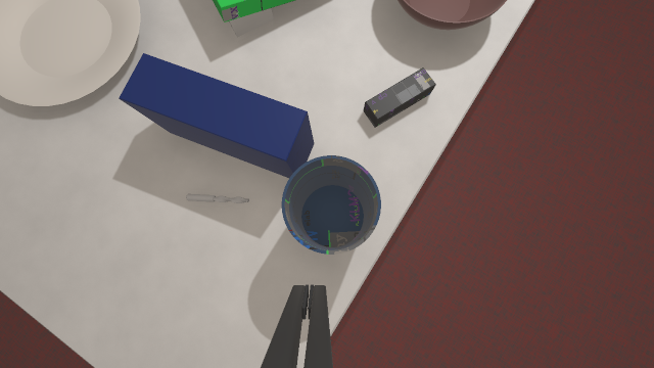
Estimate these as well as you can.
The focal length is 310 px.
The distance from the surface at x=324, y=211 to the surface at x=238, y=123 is 12 centimetres.
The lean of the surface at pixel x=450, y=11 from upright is 90°.
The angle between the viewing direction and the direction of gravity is 11°.
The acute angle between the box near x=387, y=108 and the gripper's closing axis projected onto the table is 32°.
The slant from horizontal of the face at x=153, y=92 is 0°.
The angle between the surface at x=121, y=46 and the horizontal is 15°.
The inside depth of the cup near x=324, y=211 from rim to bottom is 10 centimetres.
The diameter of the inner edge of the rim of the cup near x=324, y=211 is 6 centimetres.
